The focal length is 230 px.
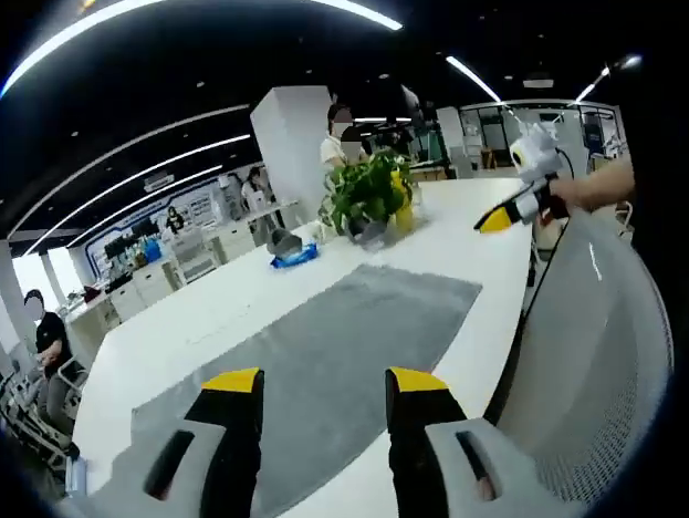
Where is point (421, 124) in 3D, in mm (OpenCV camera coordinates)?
(700, -1195, 1756)

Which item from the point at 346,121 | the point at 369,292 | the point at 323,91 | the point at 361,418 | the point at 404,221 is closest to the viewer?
the point at 361,418

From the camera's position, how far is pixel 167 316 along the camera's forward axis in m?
0.68

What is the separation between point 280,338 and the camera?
0.44 m

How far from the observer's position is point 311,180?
3.42m

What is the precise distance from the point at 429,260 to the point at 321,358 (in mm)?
369

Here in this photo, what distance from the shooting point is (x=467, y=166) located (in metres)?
3.02

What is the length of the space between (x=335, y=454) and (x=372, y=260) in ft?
1.72

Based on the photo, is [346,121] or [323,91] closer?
[346,121]

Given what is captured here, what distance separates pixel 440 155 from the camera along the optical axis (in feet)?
5.91

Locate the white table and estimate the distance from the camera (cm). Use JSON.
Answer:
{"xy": [465, 232], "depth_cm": 67.1}

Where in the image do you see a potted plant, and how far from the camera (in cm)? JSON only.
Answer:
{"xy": [371, 188], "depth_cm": 75.1}

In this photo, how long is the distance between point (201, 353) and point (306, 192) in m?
3.24

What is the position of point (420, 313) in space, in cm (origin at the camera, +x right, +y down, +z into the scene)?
(13.9, 9.8, 40.1)

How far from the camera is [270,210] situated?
3163 mm

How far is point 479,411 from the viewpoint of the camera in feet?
0.65

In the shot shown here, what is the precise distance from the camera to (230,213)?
3.32 metres

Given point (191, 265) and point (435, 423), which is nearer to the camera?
point (435, 423)

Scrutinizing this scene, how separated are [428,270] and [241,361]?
45.4 centimetres

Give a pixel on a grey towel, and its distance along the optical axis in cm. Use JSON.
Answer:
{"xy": [343, 327], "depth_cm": 42.6}

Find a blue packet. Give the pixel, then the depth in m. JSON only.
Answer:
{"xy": [296, 257], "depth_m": 0.800}
